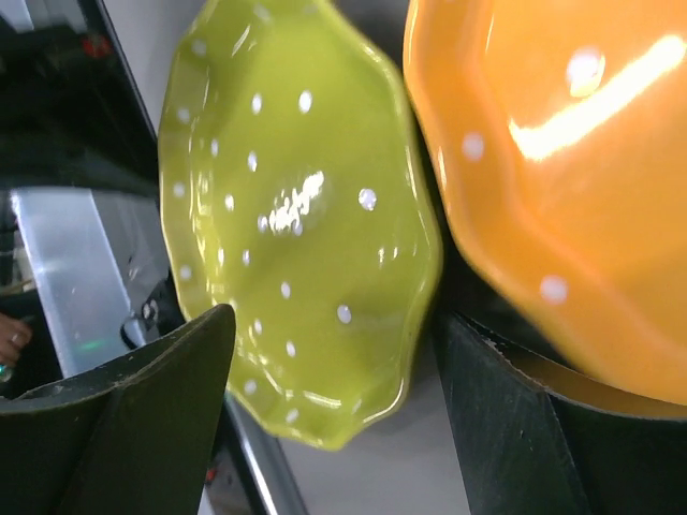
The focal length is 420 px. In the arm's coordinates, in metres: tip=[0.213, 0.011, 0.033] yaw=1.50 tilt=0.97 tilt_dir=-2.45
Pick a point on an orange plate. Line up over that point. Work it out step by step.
Orange plate: pixel (552, 102)
Spot straight below the gripper: (361, 308)
Offset right in the picture ≈ 0.062 m
Offset up in the picture ≈ 0.069 m
Picture right, in the arm's axes = (cos(yaw), sin(yaw)) = (cos(1.50), sin(1.50)) = (0.071, 0.997)
Picture up, in the arm's axes = (-sin(yaw), cos(yaw)) = (-0.997, 0.071)
Move = offset right × picture right + offset up × picture up = 0.062 × (0.071, 0.997) + 0.069 × (-0.997, 0.071) = (-0.064, 0.067) m
Goal = tip + move = (0.213, 0.011) + (-0.064, 0.067) = (0.149, 0.078) m
Distance to move = √((-0.064)² + 0.067²) = 0.093 m
Lined up to begin with (within 0.02 m)? 0.093 ≥ 0.02, so no
